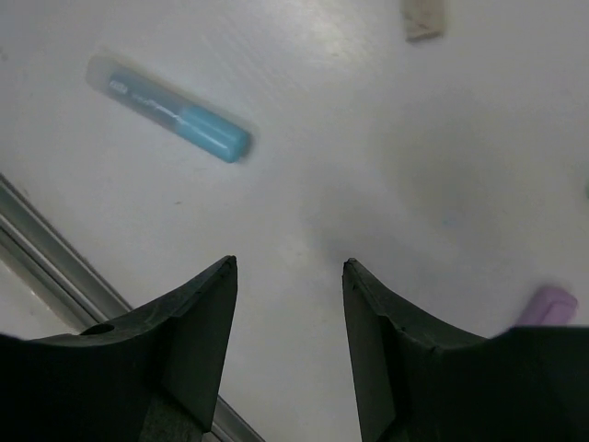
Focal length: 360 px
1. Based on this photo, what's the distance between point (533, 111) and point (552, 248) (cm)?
9.0
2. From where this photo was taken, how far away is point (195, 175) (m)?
0.263
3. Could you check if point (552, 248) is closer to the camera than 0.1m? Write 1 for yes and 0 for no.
0
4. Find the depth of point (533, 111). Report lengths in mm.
209
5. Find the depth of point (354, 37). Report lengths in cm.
21.3
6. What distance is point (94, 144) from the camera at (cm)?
27.0
